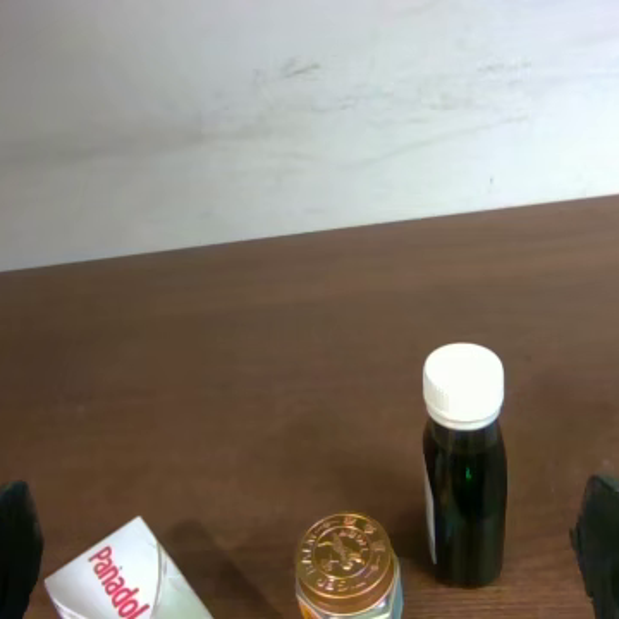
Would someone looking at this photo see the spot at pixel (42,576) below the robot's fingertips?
yes
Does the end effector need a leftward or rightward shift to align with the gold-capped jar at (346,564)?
right
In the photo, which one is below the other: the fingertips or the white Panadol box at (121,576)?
the white Panadol box at (121,576)
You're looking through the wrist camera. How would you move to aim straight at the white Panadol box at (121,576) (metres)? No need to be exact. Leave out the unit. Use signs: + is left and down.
0.08, 0.14
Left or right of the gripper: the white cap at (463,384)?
right
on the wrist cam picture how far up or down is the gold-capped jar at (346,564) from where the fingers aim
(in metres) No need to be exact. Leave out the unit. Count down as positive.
0.11
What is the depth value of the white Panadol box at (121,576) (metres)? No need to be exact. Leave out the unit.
0.25
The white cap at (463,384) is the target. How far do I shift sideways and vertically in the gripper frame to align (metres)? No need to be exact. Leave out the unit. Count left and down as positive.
-0.06, 0.04
